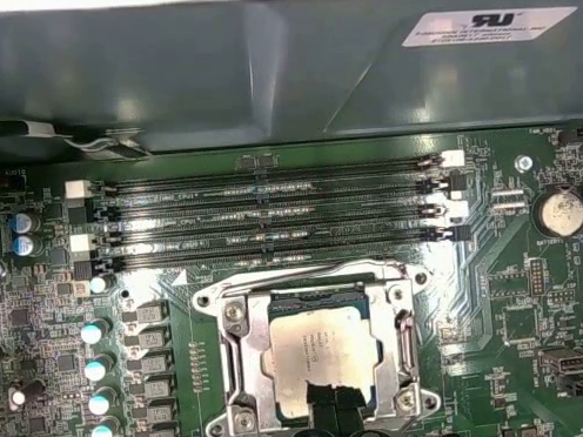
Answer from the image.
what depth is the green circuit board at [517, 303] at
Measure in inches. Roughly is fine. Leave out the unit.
8
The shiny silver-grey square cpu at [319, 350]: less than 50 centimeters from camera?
yes
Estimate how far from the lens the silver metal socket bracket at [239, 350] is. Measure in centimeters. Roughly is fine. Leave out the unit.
19
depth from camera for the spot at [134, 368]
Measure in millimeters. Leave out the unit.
196
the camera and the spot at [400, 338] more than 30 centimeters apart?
no
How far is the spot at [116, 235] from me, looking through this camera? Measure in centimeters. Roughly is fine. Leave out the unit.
19
